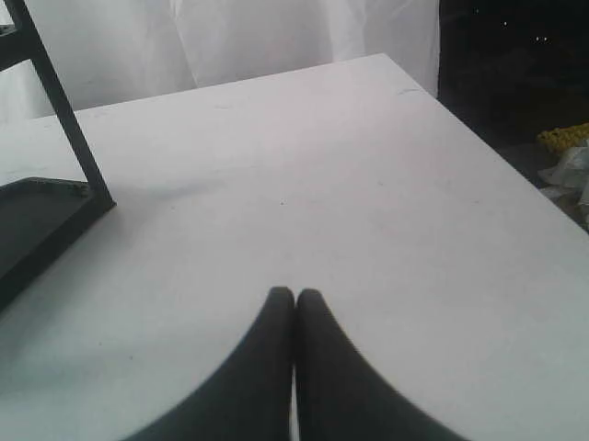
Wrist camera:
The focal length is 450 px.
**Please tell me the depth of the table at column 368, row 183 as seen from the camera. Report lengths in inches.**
18.5

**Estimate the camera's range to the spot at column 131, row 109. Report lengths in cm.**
72.5

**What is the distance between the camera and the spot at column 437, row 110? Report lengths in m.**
0.576

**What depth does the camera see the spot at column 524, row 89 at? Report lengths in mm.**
2034

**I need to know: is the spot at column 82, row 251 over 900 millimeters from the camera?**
No.

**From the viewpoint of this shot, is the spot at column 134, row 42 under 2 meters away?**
Yes.

